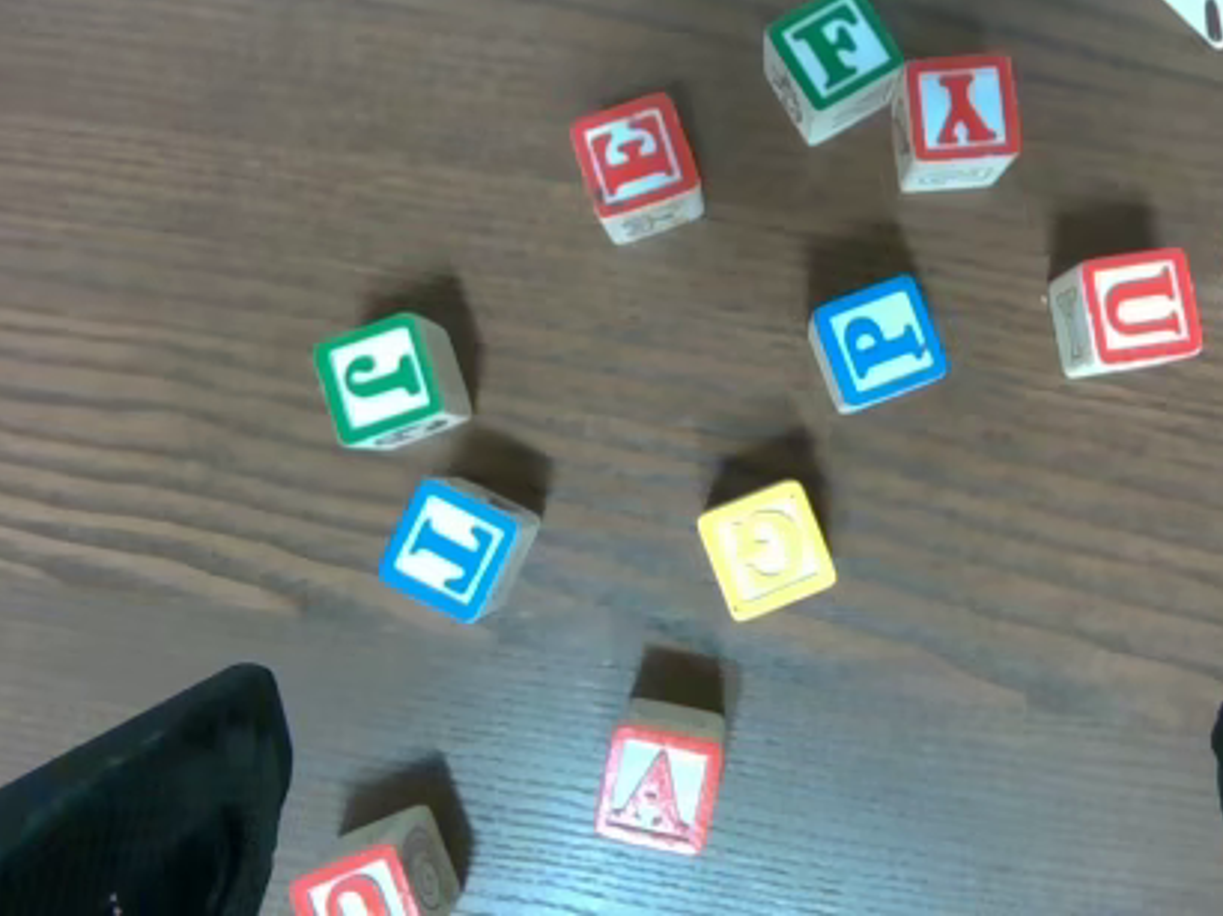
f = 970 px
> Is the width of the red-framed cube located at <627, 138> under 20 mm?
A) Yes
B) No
B
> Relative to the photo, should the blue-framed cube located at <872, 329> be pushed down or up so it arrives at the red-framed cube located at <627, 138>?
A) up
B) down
A
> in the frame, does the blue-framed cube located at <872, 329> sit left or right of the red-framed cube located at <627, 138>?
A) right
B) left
A
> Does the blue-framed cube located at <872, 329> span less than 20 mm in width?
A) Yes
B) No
B
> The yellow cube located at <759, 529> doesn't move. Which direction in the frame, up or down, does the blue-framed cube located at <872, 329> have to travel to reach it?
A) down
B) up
A
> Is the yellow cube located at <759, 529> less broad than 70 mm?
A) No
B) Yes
B
